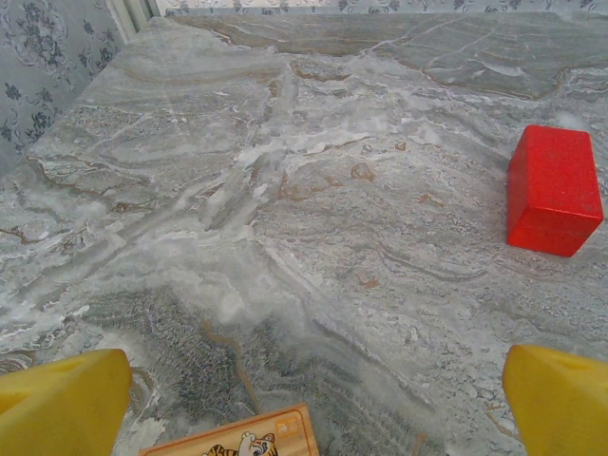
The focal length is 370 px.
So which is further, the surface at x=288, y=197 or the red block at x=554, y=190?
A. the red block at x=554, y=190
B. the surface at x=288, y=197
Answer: B.
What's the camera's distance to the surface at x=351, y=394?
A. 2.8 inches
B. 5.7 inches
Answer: B.
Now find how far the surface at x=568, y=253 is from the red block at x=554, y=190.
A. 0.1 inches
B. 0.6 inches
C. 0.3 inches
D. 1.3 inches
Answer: D.
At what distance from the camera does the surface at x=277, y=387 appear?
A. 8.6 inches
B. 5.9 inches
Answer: B.
